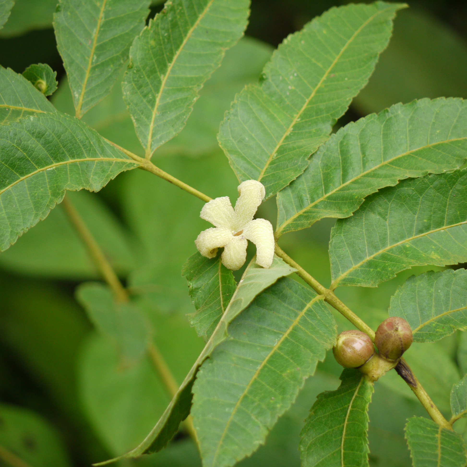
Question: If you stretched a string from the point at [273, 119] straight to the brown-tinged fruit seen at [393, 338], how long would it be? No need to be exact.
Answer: 9 centimeters.

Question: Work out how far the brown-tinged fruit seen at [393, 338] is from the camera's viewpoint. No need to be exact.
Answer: 22 centimeters.

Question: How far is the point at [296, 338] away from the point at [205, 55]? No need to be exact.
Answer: 12 centimeters.

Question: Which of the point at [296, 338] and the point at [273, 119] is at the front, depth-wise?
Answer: The point at [296, 338].

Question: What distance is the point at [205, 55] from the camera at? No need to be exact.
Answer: 27 centimeters.

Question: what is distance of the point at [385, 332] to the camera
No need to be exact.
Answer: 22 centimeters.

